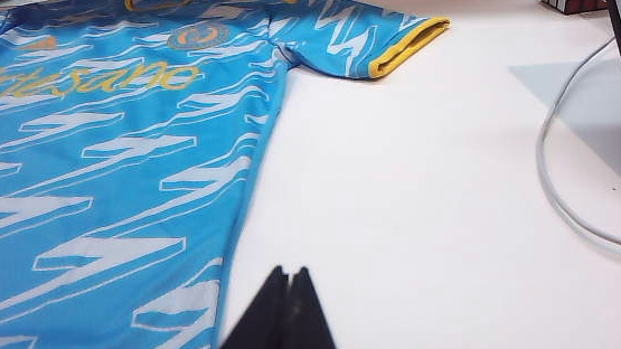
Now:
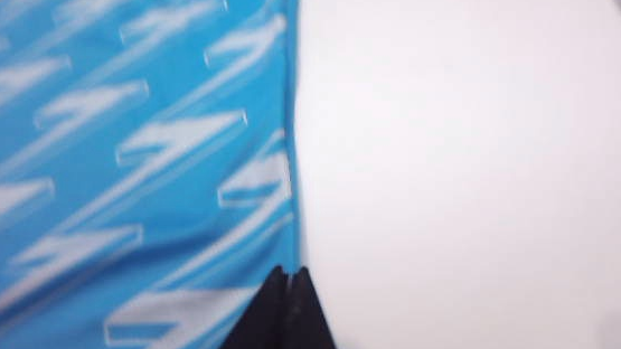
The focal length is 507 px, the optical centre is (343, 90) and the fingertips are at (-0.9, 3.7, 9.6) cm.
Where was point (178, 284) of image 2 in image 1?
out of view
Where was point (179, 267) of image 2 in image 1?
out of view
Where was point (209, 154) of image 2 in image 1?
[134, 272]
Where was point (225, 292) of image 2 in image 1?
out of view
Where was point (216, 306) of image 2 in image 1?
out of view
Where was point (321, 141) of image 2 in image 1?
[258, 276]
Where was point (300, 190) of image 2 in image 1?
[223, 321]
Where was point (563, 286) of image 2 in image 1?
out of view
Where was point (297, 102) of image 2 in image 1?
[241, 236]
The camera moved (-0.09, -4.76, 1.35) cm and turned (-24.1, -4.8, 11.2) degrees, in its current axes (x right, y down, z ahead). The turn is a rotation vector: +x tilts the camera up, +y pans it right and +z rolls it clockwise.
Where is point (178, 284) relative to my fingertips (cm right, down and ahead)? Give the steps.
Same point in image 1: out of view, so can't triangulate
Estimated depth ≈ 27.6 cm
Right of the camera = (x - centre x) · depth / focal length = (178 - 343) · 27.6 / 507 = -9.0 cm
Down from the camera = (y - centre y) · depth / focal length = (284 - 90) · 27.6 / 507 = 10.6 cm
Offset = (right, down, depth) - fingertips = (-9.0, 10.6, 27.6) - (-0.9, 3.7, 9.6) = (-8.1, 6.9, 18.0) cm
Would closing now pinch that exact spot? no
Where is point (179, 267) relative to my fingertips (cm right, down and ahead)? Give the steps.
Same point in image 1: out of view, so can't triangulate
Estimated depth ≈ 28.1 cm
Right of the camera = (x - centre x) · depth / focal length = (179 - 343) · 28.1 / 507 = -9.1 cm
Down from the camera = (y - centre y) · depth / focal length = (267 - 90) · 28.1 / 507 = 9.8 cm
Offset = (right, down, depth) - fingertips = (-9.1, 9.8, 28.1) - (-0.9, 3.7, 9.6) = (-8.2, 6.1, 18.5) cm
Would closing now pinch that exact spot? no
